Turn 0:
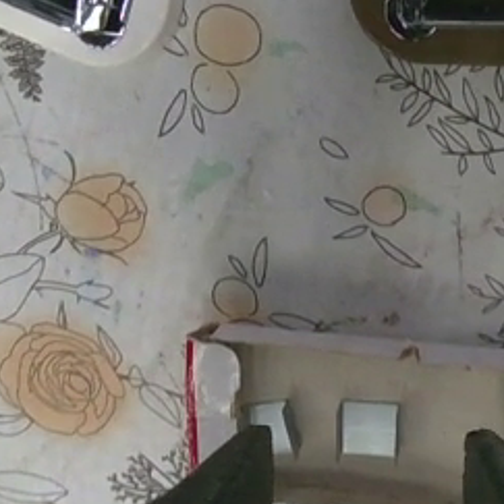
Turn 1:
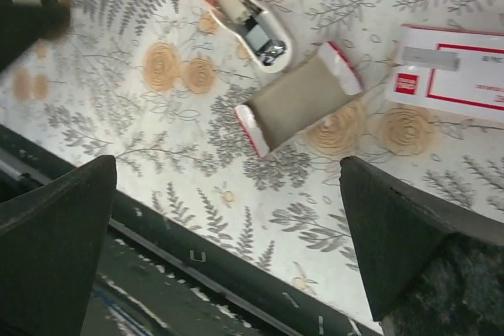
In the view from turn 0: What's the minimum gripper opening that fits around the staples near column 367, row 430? 1.2 cm.
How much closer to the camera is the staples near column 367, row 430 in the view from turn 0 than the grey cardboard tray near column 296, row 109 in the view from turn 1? 7.1 cm.
